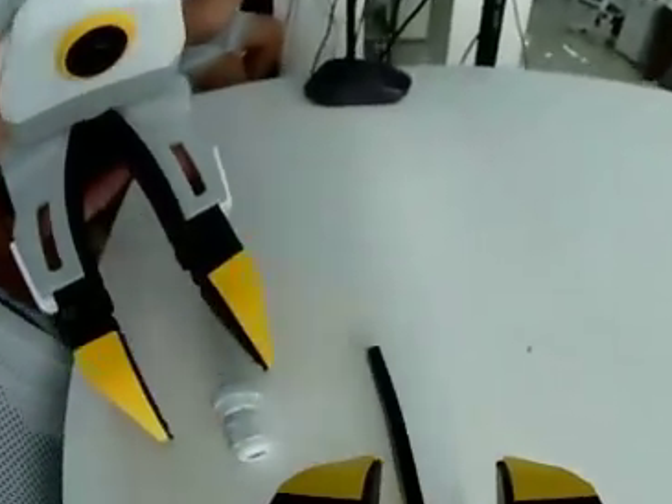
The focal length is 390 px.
From where the camera stands, is the spot at (236, 229) or the spot at (540, 37) closer?
The spot at (236, 229)
the depth at the spot at (486, 427)?
Approximately 15 cm
Distance from the spot at (341, 320) to the spot at (626, 59)?
Approximately 411 cm
If I'm looking through this camera, how far away is the spot at (139, 447)?
Approximately 16 cm
which is deeper the spot at (626, 59) or the spot at (341, 320)
The spot at (626, 59)
Can you tell how far the spot at (383, 378) is from the camera?
Approximately 17 cm
If you stretched a string from the spot at (383, 378) straight to the spot at (486, 427), how long would it be?
Approximately 5 cm
